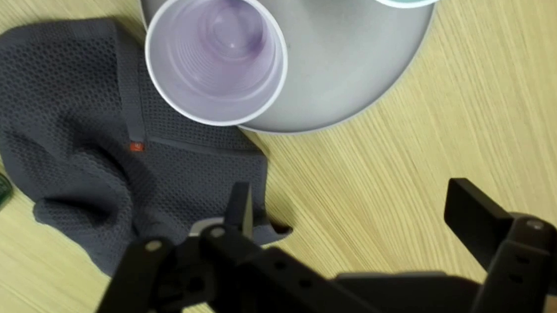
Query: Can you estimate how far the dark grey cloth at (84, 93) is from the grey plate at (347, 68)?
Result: 246 millimeters
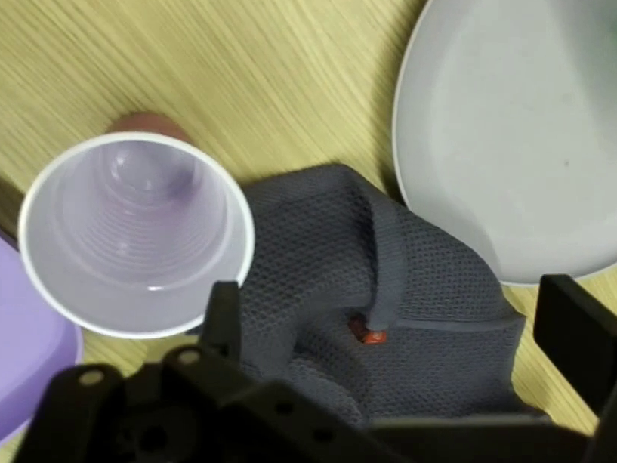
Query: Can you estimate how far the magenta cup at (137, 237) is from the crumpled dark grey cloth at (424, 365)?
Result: 241 millimeters
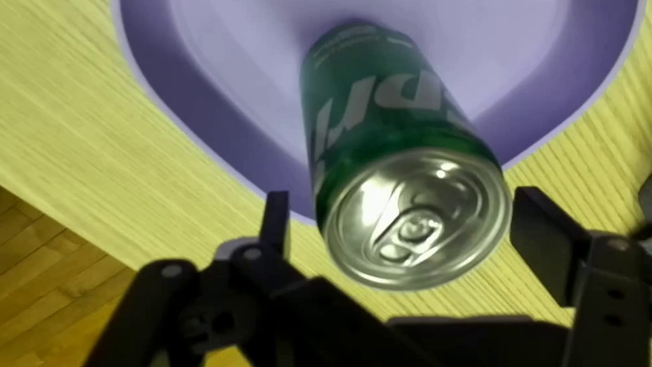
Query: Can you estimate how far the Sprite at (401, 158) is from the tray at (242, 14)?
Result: 119 millimeters
